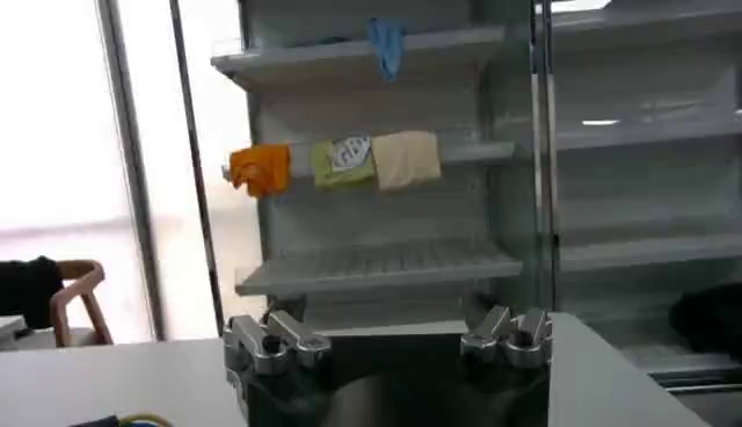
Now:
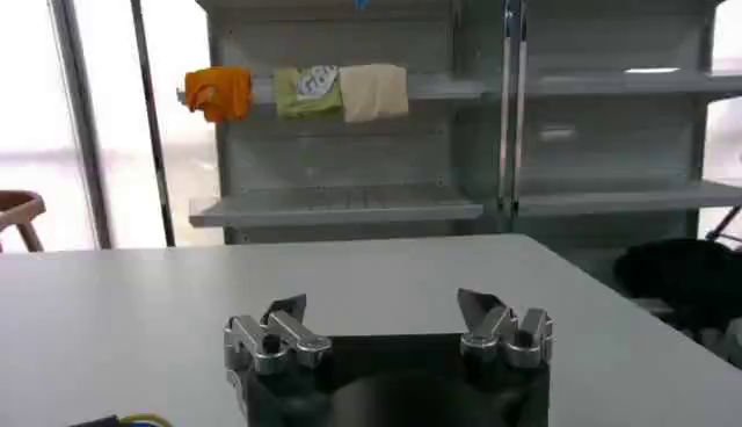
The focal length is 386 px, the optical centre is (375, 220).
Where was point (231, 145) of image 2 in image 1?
[272, 211]
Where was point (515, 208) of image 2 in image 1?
[556, 260]
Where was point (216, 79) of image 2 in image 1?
[257, 157]
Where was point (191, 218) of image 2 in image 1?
[237, 287]
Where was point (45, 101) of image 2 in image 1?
[106, 178]
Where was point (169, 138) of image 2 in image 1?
[216, 206]
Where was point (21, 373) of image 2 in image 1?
out of view
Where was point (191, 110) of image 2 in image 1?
[236, 186]
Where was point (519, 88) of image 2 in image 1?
[550, 149]
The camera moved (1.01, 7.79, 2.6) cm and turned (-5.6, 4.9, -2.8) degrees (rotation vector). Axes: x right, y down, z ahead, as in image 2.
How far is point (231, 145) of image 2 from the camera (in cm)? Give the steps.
Match in image 1: (272, 211)
Lens distortion: small
Corrected for the turn = (272, 211) rotated by (5.6, -4.9, 2.8) degrees = (236, 166)
Disparity in y = 166 - 145 = 21 px
Pixels from centre = 166 - 220 = -54 px
Depth = (focal length * move down - pixels from centre * move ahead) / disparity = (386 * 7.79 - (-54) * 2.6) / 21 = (3006.94 - (-140.4)) / 21 = 3147.34 / 21 = 149.9 cm
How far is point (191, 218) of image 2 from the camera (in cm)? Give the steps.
Match in image 1: (237, 287)
Lens distortion: small
Corrected for the turn = (237, 287) rotated by (5.6, -4.9, 2.8) degrees = (198, 243)
Disparity in y = 243 - 218 = 25 px
Pixels from centre = 243 - 220 = 23 px
Depth = (focal length * move down - pixels from centre * move ahead) / disparity = (386 * 7.79 - 23 * 2.6) / 25 = (3006.94 - 59.8) / 25 = 2947.14 / 25 = 117.9 cm
